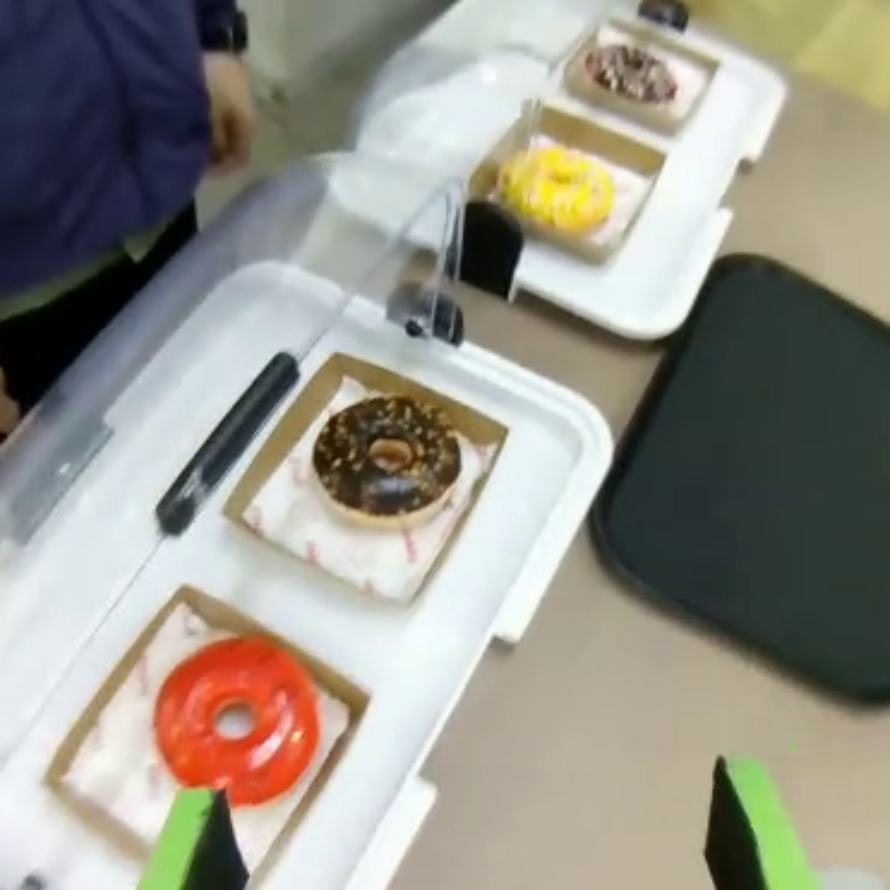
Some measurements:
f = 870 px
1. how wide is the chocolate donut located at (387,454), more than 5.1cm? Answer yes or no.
Yes.
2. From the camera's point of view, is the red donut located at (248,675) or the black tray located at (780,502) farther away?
The black tray.
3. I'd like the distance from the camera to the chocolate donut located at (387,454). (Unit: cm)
54.5cm.
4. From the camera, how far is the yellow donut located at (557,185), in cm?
65.5cm.
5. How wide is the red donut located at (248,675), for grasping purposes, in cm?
8.9cm.
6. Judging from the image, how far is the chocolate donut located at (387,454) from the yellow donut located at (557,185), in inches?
11.3in.
